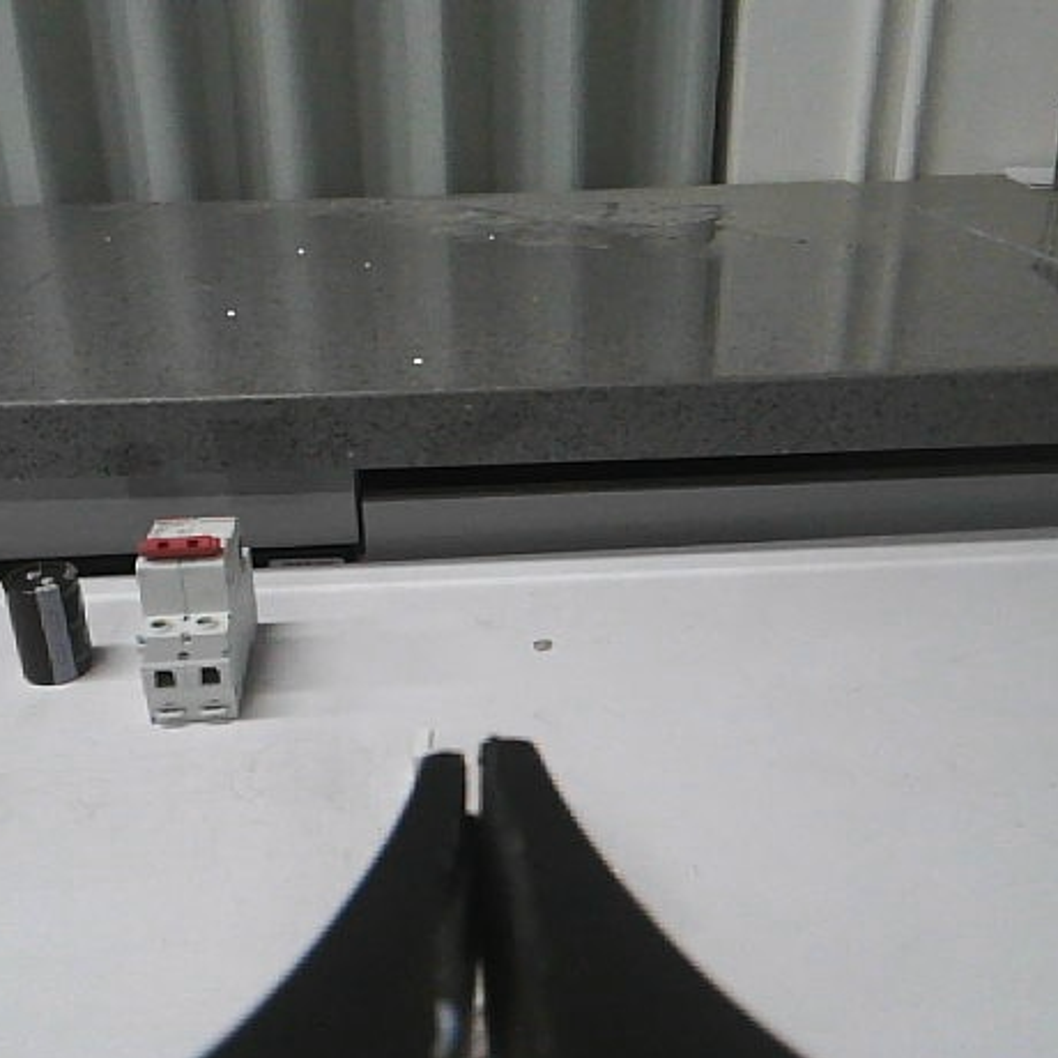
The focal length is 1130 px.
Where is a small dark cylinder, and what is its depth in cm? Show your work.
Position in the image: (47, 608)
Edge pixels: (36, 562), (62, 681)
Span in pixels = sqrt((62 - 36)**2 + (681 - 562)**2) = 122 px
True span ~ 5.2 cm
Depth = focal length * true span / span in pixels = 1130 * 5.2 / 122 = 48.2 cm
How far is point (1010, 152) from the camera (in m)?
1.148
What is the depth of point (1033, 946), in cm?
34.6
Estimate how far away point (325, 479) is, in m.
0.573
